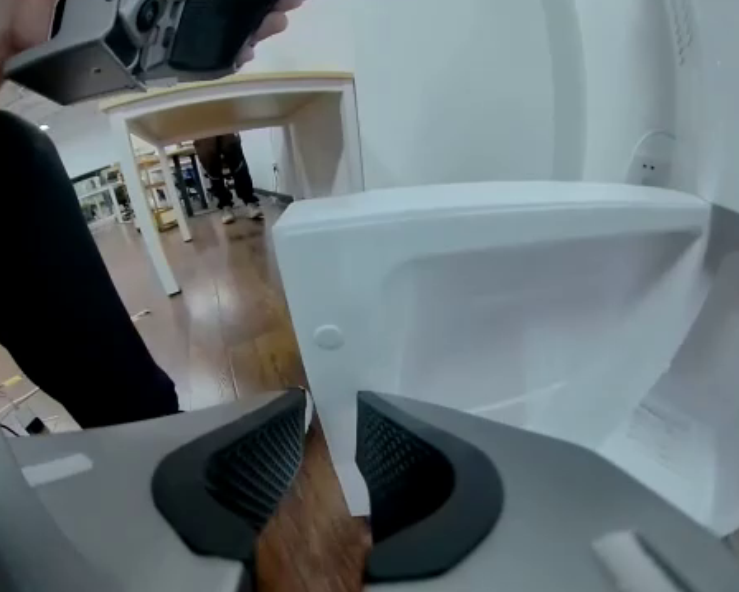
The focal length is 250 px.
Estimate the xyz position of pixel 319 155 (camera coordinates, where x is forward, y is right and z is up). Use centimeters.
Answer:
(130.4, -28.3, 82.4)

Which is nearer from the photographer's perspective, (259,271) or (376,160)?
(376,160)

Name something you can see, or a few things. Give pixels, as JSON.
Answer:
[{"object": "open cabinet", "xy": [734, 352]}]

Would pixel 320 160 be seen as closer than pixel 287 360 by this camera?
No

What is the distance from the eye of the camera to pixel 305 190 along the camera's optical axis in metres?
1.631

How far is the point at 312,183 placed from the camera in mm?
1506

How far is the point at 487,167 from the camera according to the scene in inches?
15.47

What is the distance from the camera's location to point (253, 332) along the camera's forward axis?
0.624 meters

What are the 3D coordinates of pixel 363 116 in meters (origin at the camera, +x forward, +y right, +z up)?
(0.572, -0.005, 0.481)

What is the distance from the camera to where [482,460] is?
0.189ft

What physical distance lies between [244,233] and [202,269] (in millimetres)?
511

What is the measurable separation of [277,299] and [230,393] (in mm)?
357

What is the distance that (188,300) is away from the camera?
0.762 metres

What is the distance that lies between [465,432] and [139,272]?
1540 mm

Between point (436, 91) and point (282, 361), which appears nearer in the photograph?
point (436, 91)

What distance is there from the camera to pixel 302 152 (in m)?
1.447

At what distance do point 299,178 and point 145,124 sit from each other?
1124 millimetres

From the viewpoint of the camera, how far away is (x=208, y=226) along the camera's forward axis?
1676 millimetres
